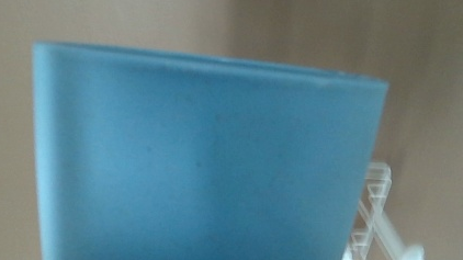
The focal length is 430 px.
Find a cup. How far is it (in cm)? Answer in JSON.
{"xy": [207, 228], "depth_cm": 9.2}
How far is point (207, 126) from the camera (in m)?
0.085
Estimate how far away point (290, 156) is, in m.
0.092
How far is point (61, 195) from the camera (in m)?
0.093
